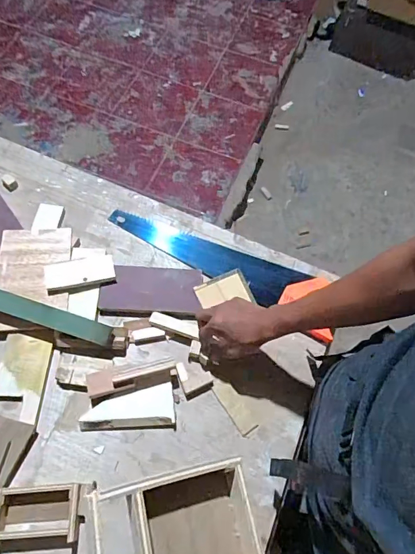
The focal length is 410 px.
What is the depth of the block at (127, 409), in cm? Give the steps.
Endpoints: (79, 418), (175, 415)
Actual size: about 16.2 cm
Size in the image = sqrt((175 - 79)^2 + (418 - 415)^2) = 96 px
Distance = focal length * actual size / size in the image = 410 * 16.2 / 96 = 69.2 cm
